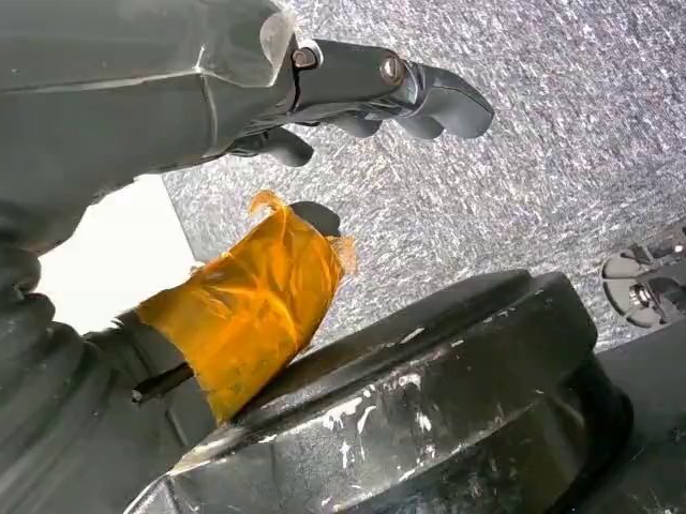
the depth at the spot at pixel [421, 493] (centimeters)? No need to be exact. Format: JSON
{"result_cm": 8}
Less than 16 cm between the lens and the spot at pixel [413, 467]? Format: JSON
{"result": true}
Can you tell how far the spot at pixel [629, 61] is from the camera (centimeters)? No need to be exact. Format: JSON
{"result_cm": 49}
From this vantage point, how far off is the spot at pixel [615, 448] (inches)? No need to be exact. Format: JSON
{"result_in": 3}
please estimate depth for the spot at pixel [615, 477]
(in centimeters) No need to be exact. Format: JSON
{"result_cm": 8}
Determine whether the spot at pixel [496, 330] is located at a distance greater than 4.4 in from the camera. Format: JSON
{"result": false}
